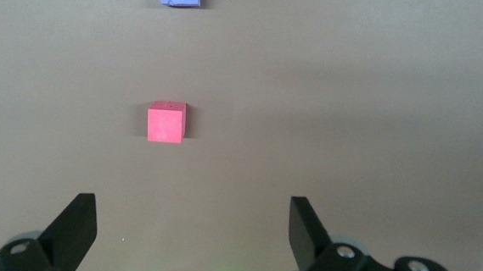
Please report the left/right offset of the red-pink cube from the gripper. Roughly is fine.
75 millimeters left
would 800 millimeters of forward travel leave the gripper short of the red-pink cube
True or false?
false
